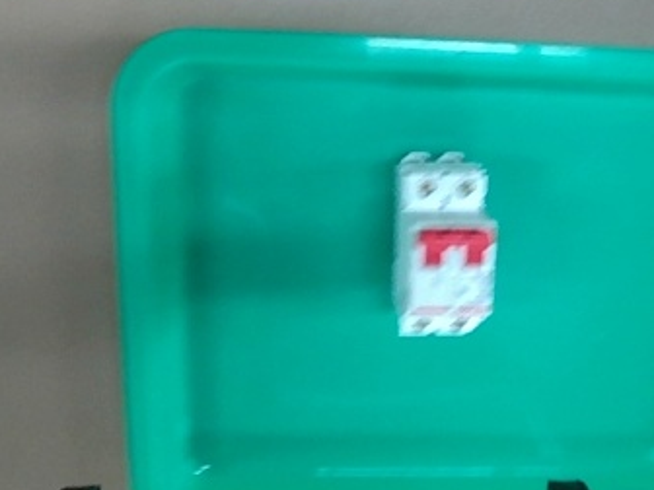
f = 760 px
### How far do you reckon pixel (x=296, y=249) is from pixel (x=150, y=82) in centimetres?
10.9 centimeters

### How far do you reckon pixel (x=123, y=113) is from pixel (x=146, y=35) in centimetres?
4.2 centimeters

### How far do you reckon pixel (x=376, y=86) is from pixel (x=479, y=123) in centimetres?
5.4 centimeters

